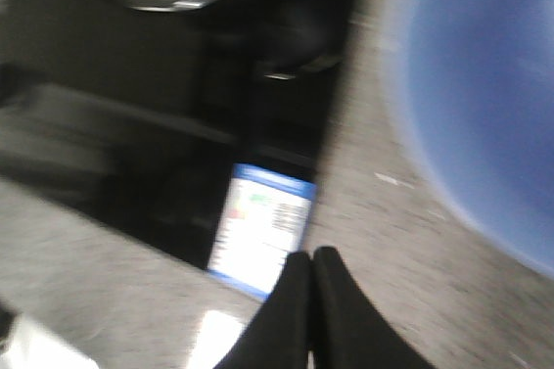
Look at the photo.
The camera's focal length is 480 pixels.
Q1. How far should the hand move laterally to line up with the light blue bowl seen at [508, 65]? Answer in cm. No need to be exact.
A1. 9 cm right

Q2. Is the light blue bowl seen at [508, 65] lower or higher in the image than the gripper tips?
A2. Higher

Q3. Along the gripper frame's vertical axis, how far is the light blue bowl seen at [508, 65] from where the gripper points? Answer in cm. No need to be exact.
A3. 3 cm up

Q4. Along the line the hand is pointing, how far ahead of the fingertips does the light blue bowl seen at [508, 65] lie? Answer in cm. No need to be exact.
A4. Approximately 11 cm

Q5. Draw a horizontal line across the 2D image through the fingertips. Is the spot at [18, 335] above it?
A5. No

